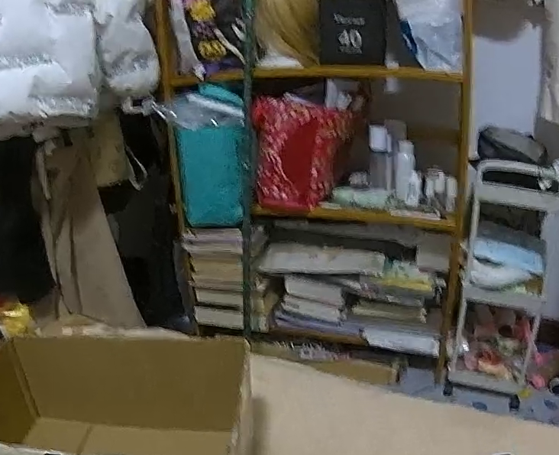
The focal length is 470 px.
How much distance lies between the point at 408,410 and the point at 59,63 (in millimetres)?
860

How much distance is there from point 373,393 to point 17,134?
0.99m

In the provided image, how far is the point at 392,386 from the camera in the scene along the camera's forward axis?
1.11m

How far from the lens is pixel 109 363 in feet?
1.34

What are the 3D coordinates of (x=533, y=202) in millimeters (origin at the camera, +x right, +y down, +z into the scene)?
(512, -72, 863)

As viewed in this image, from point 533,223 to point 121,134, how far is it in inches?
42.73

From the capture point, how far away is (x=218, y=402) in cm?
41.4

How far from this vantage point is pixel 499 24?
105.4 cm

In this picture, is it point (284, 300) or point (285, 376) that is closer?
point (285, 376)

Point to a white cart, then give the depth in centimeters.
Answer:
[501,274], 94.5 centimeters

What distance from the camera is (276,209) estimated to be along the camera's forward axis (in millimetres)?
1103

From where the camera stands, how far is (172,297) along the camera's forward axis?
1.33 metres

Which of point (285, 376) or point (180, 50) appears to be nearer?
point (285, 376)

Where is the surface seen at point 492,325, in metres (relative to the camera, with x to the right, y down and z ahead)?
(0.573, 0.242, 1.150)

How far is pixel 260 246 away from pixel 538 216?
28.39 inches

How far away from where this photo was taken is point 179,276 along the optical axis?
1274mm

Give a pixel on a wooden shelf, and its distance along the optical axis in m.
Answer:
[356,216], 1.061 m

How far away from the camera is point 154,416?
0.42m

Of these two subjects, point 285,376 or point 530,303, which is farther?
point 530,303
